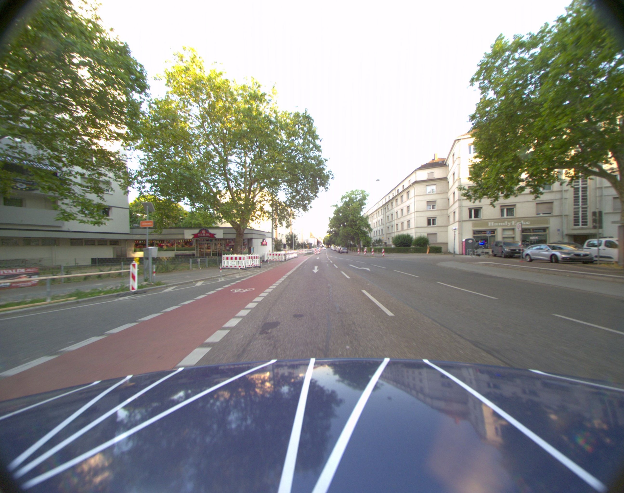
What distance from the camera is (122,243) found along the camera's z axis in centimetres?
2508

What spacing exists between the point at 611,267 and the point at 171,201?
1374 inches

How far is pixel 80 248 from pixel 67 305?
21.3 m

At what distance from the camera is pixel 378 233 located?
71709 mm

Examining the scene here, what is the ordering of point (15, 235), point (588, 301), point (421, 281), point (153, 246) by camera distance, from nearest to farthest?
1. point (588, 301)
2. point (421, 281)
3. point (15, 235)
4. point (153, 246)

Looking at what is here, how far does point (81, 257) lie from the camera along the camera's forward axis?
21865 mm

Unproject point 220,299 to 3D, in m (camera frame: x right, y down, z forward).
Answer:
(-3.20, 1.73, 7.58)

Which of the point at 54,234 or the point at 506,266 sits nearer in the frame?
the point at 506,266

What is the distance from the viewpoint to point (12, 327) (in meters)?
5.27

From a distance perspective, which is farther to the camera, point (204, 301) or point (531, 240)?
point (531, 240)

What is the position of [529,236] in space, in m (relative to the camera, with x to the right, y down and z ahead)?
(27.96, -1.64, 28.36)

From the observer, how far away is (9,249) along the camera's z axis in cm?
1797

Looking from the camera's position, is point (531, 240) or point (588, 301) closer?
point (588, 301)

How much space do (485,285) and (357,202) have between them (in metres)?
46.8

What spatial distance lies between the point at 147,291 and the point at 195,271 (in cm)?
806

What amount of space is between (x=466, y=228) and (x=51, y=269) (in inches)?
1771

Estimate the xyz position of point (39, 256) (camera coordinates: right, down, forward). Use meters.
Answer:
(-24.25, 0.69, 19.41)

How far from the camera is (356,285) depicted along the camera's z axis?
9.22 meters

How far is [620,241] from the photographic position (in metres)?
10.1

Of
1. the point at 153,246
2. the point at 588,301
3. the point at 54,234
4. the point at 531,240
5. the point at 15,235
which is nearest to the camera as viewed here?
the point at 588,301

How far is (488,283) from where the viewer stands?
32.2 ft

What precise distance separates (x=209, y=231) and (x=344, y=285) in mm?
21301

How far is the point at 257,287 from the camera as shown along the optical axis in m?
9.68
